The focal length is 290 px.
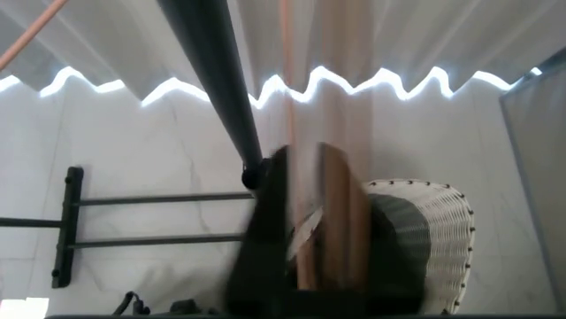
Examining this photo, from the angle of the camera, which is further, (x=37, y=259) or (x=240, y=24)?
(x=37, y=259)

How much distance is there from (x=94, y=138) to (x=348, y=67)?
0.96 m

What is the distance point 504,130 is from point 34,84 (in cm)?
177.8

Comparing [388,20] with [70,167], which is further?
[70,167]

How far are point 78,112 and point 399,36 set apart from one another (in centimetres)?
116.4

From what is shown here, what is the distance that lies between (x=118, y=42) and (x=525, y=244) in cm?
151.4

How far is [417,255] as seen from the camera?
73.1cm

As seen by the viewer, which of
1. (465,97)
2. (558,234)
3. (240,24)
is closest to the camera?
(240,24)

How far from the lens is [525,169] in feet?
3.44

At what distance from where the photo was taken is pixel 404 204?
0.73 metres

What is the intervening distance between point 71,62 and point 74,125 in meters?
0.25

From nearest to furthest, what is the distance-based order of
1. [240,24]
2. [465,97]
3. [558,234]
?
[240,24]
[558,234]
[465,97]

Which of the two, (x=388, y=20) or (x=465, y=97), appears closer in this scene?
(x=388, y=20)

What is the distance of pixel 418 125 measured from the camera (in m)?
1.09

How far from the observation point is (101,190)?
3.353ft

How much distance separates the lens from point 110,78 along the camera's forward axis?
3.478 ft

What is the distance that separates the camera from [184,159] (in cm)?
105.5

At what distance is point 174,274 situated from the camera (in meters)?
0.97

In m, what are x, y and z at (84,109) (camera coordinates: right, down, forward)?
(-0.754, -0.191, 1.080)

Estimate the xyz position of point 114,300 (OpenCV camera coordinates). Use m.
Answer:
(-0.557, 0.470, 0.940)

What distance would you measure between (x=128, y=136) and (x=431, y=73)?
1.15 metres

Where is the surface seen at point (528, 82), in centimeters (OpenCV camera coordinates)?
(91.2, -28.3, 104.2)

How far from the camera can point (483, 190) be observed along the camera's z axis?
1.05 m
